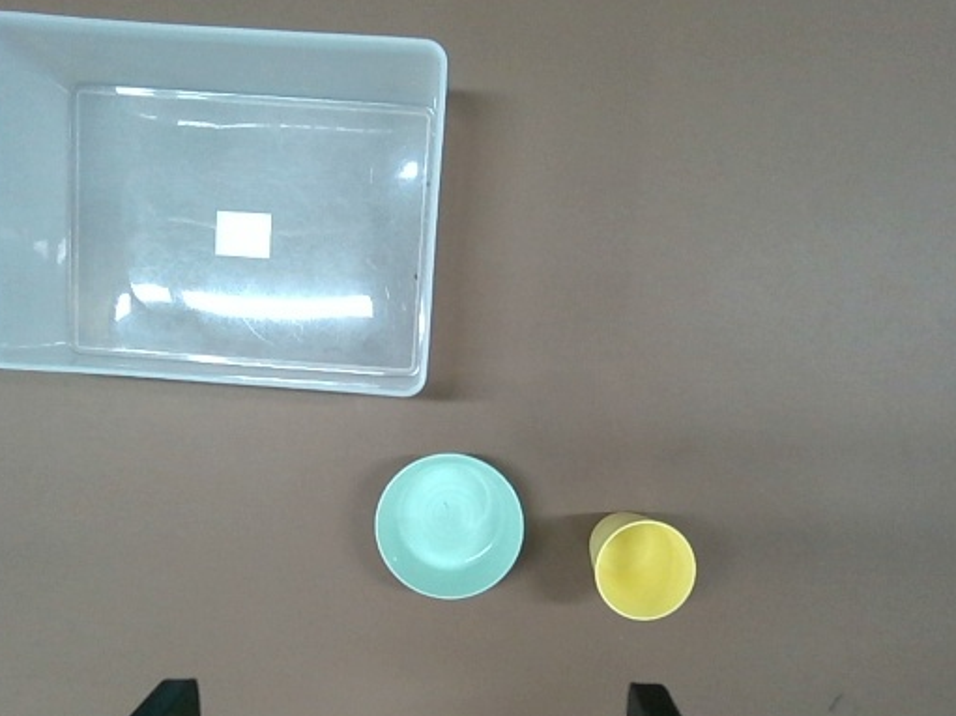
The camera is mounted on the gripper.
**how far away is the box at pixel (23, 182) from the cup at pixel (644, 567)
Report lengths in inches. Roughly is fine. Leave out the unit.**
22

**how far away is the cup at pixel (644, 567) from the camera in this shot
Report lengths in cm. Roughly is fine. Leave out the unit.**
57

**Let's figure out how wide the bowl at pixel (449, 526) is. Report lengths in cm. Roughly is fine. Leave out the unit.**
13

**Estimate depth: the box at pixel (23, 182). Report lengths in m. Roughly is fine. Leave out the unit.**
0.54

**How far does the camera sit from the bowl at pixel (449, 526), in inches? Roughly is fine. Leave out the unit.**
24

